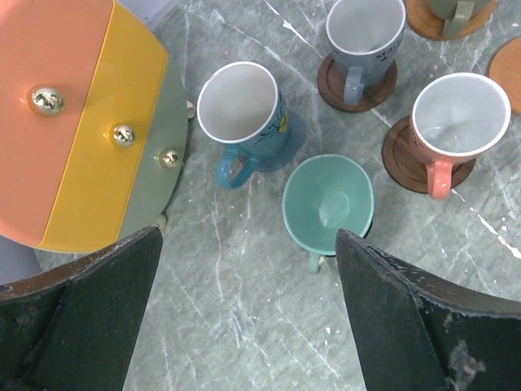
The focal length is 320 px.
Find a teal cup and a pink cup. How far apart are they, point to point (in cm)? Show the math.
Teal cup: pixel (328, 197), depth ≈ 35.5 cm
Pink cup: pixel (460, 118), depth ≈ 30.2 cm
Difference across the image ≈ 13.8 cm
Depth difference = 35.5 − 30.2 = 5.3 cm
Distance = √(difference across the image² + depth difference²) = √(13.8² + 5.3²) = 14.8 cm
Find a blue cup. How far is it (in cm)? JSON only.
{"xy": [242, 113], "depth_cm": 35.6}
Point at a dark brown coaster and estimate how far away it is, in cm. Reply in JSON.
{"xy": [331, 79], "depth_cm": 37.9}
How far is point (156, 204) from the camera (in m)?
0.377
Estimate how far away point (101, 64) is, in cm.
26.9
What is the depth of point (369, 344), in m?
0.110
